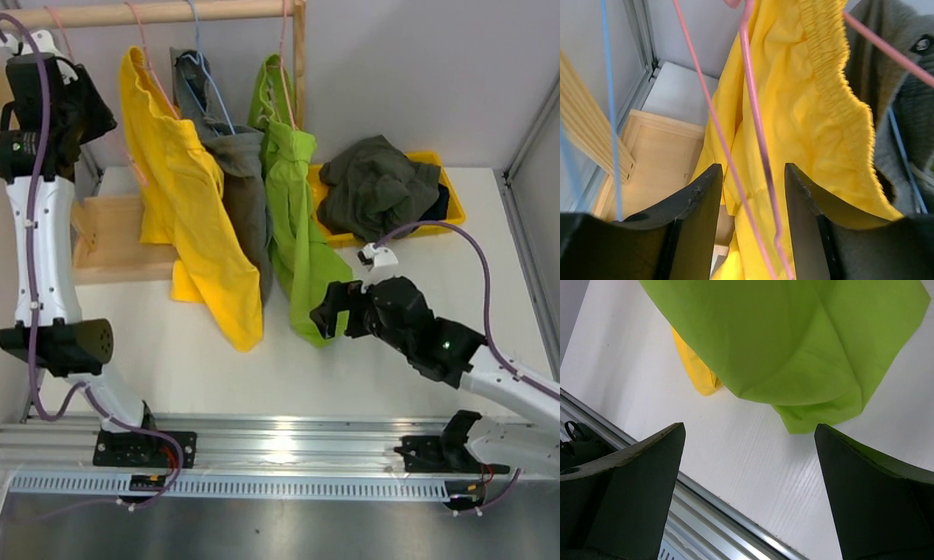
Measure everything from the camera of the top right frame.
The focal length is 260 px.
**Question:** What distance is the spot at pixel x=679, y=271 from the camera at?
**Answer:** approx. 67mm

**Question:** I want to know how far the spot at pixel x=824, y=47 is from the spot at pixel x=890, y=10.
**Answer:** approx. 99mm

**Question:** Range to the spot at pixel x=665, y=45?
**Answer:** approx. 600mm

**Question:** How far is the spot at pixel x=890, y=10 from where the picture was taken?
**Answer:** approx. 244mm

